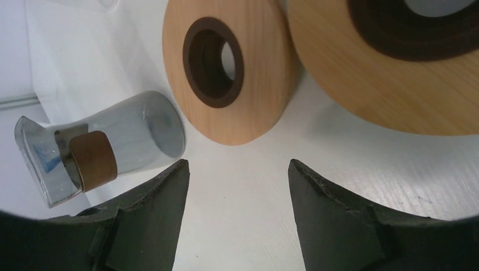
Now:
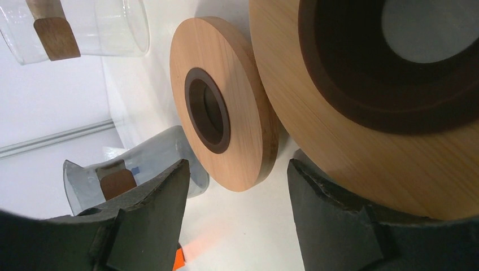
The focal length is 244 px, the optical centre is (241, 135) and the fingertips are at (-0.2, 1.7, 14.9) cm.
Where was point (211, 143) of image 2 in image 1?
[210, 98]
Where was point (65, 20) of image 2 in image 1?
out of view
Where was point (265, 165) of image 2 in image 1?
[278, 113]
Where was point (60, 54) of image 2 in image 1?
out of view
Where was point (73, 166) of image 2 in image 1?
[32, 125]
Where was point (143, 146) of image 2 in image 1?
[108, 111]
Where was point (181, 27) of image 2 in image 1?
out of view
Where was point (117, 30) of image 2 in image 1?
out of view
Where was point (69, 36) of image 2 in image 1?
out of view
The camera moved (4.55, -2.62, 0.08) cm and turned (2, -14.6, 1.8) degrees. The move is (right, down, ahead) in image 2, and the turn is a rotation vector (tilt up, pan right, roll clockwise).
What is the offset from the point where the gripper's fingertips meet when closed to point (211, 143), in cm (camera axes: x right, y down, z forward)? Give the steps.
Match in image 1: (210, 98)
Lens distortion: small
Without the rotation = (210, 98) rotated by (-2, 14.6, -1.8) degrees = (271, 107)
Disparity in x = 271 - 211 = 60 px
Pixels from centre = 271 - 241 = 30 px
Depth = (focal length * move right - pixels from centre * move ahead) / disparity = (244 * 4.55 - 30 * 0.08) / 60 = (1110.2 - 2.4) / 60 = 1107.8 / 60 = 18.5 cm
Right of the camera = (x - centre x) * depth / focal length = (211 - 241) * 18.5 / 244 = -2.3 cm
Down from the camera = (y - centre y) * depth / focal length = (143 - 135) * 18.5 / 244 = 0.6 cm
From the fingertips = (right, down, depth) - fingertips = (-2.3, 0.6, 18.5) - (-0.2, 1.7, 14.9) = (-2.1, -1.1, 3.6) cm
Would the fingertips close on that exact spot? no
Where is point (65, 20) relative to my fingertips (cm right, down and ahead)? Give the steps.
Match in image 1: out of view, so can't triangulate
Estimated depth ≈ 24.8 cm
Right of the camera ≈ -18.2 cm
Down from the camera ≈ -11.9 cm
From the fingertips = (right, down, depth) - fingertips = (-18.2, -11.9, 24.8) - (-0.2, 1.7, 14.9) = (-18.0, -13.6, 9.9) cm
Would the fingertips close on that exact spot? no
